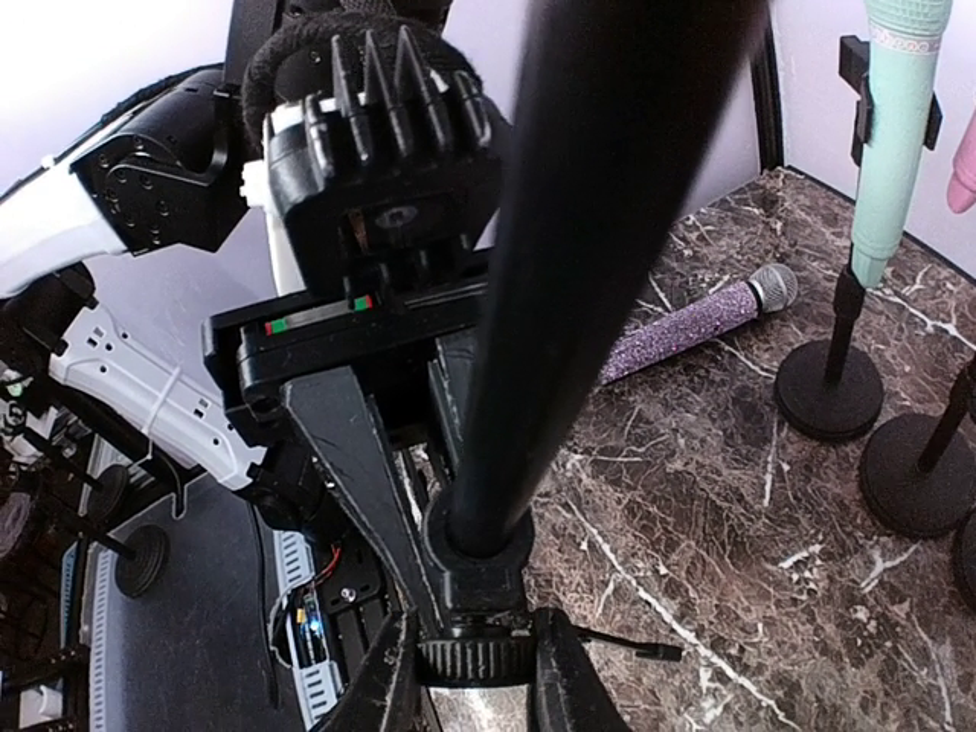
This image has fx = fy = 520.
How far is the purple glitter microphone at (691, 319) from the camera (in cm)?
50.6
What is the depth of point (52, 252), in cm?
21.8
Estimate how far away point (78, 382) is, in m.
0.32
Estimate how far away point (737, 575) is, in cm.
35.1
